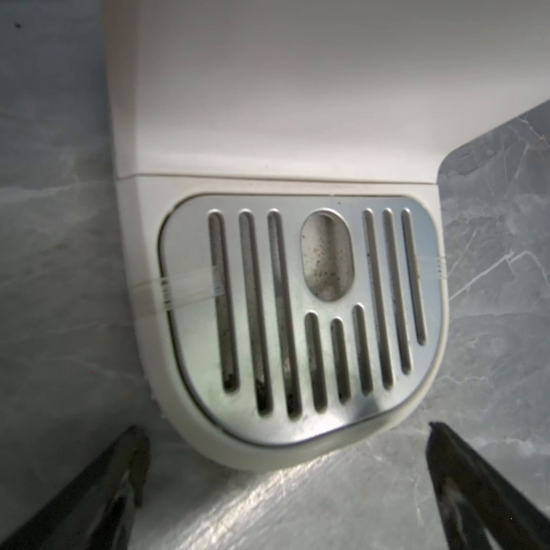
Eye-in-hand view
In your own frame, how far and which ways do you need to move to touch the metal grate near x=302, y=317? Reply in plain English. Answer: Looks like 0.4 centimetres right, 3.1 centimetres up and 1.6 centimetres forward.
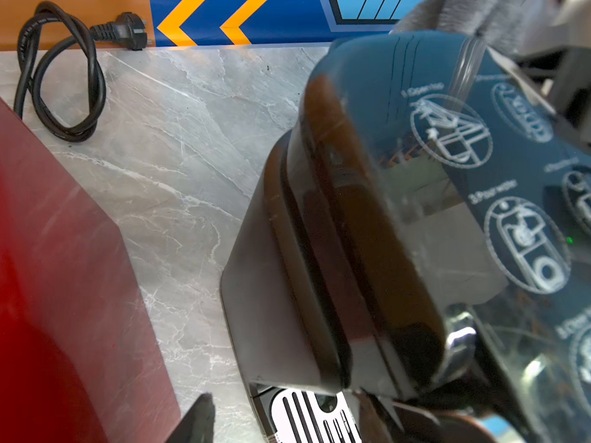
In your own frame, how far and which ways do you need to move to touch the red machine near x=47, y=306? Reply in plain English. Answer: Looks like 9.7 centimetres left, 1.7 centimetres up and 2.9 centimetres forward.
